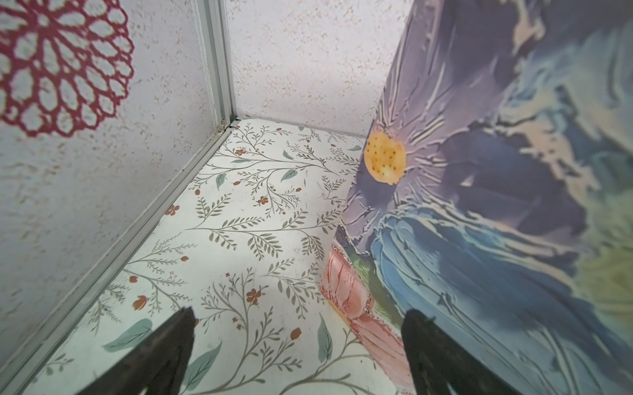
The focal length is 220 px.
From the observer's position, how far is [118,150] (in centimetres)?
26.5

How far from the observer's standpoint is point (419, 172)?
9.0cm

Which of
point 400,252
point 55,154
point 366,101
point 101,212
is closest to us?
point 400,252

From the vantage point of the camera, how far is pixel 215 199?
279mm

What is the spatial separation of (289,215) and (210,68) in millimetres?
307

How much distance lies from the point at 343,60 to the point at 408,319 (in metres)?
0.390

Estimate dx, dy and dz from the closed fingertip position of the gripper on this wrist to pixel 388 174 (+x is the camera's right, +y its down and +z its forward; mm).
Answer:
(43, -60, 9)

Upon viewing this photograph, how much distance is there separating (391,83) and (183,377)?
13.5 centimetres

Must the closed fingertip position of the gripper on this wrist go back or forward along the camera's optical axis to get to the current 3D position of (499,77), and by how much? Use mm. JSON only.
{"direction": "back", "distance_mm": 31}

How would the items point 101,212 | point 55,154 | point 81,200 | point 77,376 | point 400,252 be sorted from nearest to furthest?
point 400,252
point 77,376
point 55,154
point 81,200
point 101,212

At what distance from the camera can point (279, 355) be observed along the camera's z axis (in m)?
0.171

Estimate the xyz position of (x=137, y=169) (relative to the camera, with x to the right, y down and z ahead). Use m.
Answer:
(-0.213, -0.032, 0.294)

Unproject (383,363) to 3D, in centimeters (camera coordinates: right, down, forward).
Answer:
(6.3, 11.6, 16.3)

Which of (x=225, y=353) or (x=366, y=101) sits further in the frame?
(x=366, y=101)

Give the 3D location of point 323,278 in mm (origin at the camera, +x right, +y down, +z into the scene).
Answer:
(22, 67, 192)

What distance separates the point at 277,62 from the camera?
1.311 ft

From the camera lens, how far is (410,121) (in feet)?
0.291

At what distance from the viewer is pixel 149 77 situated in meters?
0.288

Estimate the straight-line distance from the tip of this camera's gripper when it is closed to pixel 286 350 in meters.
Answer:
0.101

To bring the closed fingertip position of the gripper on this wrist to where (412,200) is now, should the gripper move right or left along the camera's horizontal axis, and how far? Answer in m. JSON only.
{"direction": "right", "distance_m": 0.050}

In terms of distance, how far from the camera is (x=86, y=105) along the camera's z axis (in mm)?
222

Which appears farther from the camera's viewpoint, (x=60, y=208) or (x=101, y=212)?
(x=101, y=212)

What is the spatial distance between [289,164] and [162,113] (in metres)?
0.194

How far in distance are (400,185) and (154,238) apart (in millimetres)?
244

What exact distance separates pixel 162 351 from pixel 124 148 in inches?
11.07

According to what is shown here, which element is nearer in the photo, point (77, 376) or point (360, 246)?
point (360, 246)

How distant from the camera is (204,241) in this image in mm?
236
